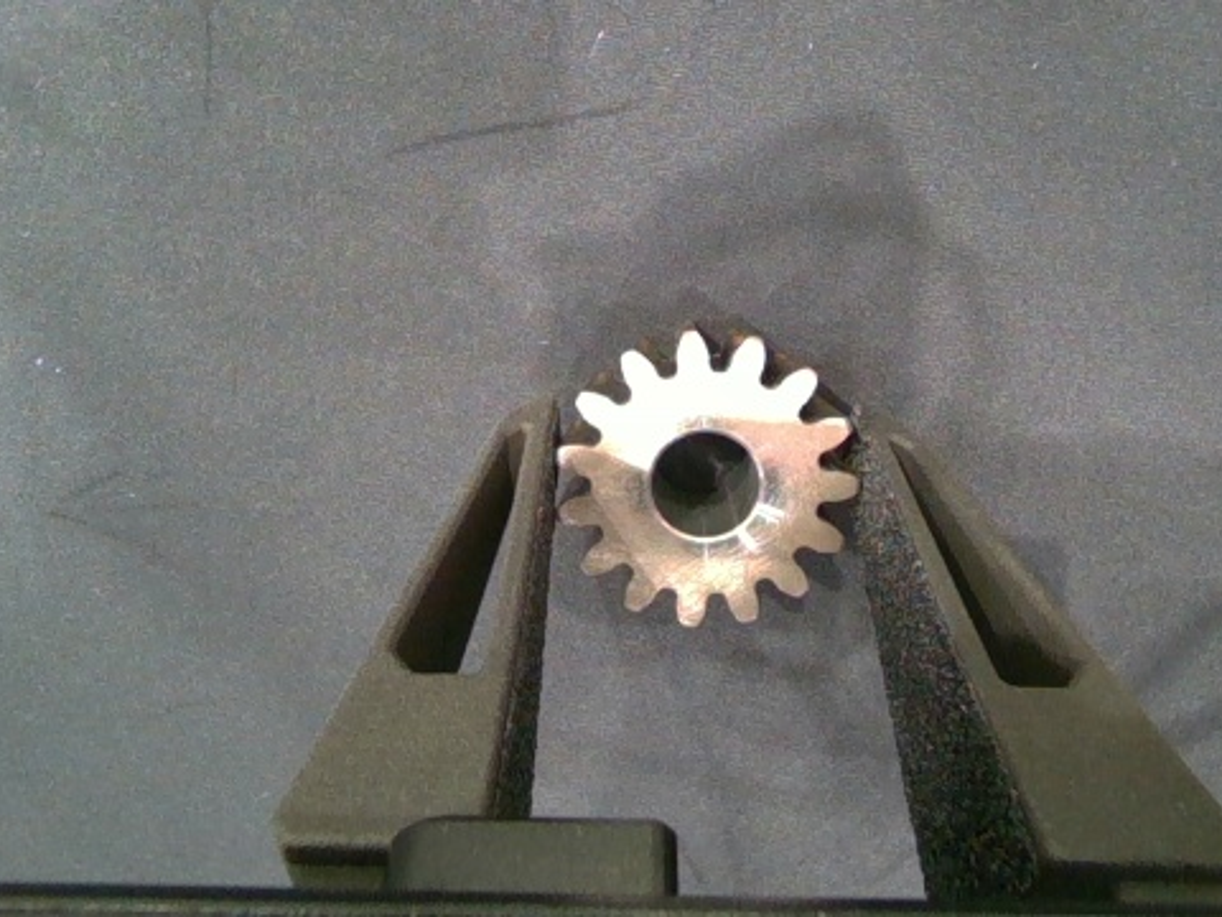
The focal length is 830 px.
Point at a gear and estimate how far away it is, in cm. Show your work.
Position in the image: (701, 469)
Edge pixels: (701, 336), (713, 591)
Size in pixels = √((713 − 701)² + (591 − 336)²) = 255 px
Actual size ≈ 3.8 cm
Depth = focal length × actual size ÷ size in pixels = 830 × 3.8 ÷ 255 = 12.4 cm
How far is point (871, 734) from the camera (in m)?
0.148
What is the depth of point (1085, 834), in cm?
6.4
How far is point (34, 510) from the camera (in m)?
0.142
